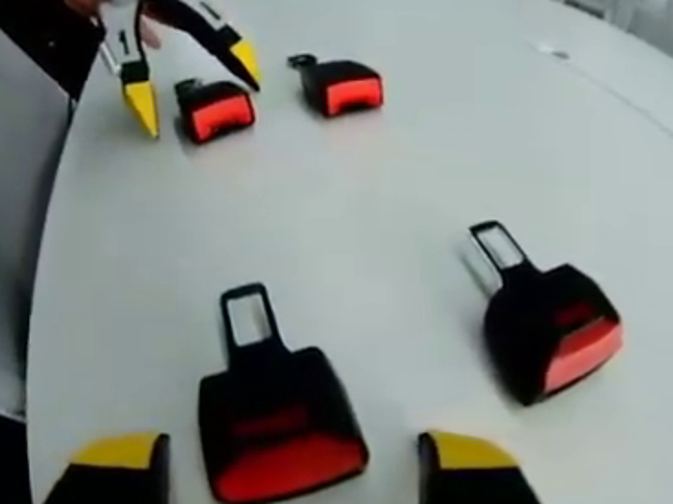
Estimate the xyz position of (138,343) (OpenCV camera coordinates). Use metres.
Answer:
(-0.089, 0.042, 0.156)

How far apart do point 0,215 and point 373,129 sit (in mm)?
288

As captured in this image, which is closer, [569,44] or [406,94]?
[406,94]

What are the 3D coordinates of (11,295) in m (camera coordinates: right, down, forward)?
(-0.207, 0.027, 0.184)

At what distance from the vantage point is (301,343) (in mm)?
156

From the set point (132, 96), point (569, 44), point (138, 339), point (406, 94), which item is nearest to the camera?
point (138, 339)

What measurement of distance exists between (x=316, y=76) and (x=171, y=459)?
27.3 centimetres

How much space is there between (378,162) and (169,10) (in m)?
0.236

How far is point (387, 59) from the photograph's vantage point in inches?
14.76

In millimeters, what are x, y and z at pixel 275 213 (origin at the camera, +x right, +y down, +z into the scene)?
(-33, -21, 212)

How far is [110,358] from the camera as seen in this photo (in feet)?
0.492

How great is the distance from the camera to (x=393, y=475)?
118mm

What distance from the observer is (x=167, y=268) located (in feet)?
0.613

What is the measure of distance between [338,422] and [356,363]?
0.143 ft

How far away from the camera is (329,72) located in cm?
28.1

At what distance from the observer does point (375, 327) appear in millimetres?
160

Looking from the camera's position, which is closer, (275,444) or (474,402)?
(275,444)

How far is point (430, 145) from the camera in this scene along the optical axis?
0.254 meters

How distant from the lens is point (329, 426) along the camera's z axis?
0.105 meters

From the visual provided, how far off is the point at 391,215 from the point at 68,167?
10.87 inches

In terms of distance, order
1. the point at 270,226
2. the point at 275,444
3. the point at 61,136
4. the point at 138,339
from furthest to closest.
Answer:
the point at 61,136, the point at 270,226, the point at 138,339, the point at 275,444

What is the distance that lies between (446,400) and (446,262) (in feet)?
0.228

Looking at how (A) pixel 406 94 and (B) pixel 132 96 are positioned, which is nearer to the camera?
(B) pixel 132 96
